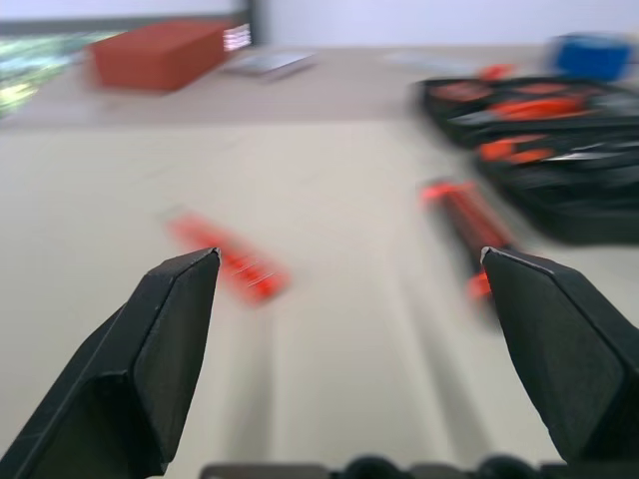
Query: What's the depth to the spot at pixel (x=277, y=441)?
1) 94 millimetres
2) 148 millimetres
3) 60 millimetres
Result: 2)
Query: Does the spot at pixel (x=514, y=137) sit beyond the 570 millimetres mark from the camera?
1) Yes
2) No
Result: 2)
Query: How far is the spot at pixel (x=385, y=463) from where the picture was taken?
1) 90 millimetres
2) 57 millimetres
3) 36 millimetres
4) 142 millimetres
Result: 2)
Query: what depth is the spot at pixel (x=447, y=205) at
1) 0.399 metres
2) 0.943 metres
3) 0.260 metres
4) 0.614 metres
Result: 3)
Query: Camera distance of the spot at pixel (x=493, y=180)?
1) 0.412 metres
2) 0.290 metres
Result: 2)
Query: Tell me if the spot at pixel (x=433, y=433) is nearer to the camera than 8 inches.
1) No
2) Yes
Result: 2)
